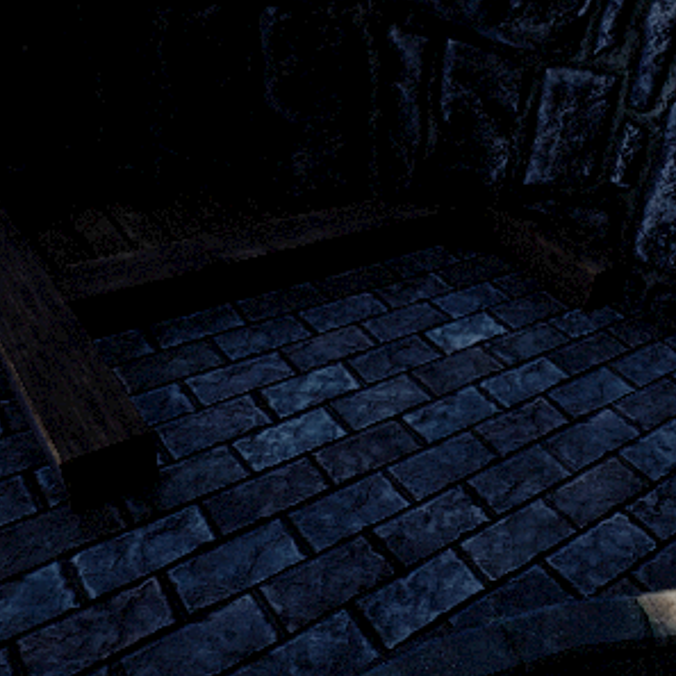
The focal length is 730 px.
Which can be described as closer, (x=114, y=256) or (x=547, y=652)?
(x=547, y=652)

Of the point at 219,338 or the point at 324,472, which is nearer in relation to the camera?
the point at 324,472

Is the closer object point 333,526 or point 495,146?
point 333,526

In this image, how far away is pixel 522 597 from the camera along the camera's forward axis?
77.4 inches

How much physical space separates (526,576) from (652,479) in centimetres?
65

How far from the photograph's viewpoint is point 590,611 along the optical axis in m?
1.63

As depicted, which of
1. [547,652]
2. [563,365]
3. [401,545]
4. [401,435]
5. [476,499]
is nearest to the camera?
[547,652]

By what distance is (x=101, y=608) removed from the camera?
6.45ft

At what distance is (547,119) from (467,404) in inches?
53.1

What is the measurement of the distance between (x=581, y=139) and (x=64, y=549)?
2484 millimetres

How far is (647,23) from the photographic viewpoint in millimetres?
2702

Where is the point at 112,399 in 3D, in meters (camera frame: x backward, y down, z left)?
(-2.21, 0.19, 0.62)

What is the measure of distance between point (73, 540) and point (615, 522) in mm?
1603

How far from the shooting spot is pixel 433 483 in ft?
7.60

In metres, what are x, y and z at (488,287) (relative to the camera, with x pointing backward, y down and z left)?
(-3.30, -0.22, -0.71)

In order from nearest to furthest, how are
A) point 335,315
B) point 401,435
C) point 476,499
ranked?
point 476,499 < point 401,435 < point 335,315

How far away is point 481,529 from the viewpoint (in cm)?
217

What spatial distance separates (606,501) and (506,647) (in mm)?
871

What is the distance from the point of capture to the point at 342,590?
6.55ft

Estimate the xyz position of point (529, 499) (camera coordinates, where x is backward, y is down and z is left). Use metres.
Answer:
(-2.26, 0.53, -0.63)

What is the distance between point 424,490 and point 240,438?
639mm

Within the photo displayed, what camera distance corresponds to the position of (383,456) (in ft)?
7.92

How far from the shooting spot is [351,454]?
7.95 ft
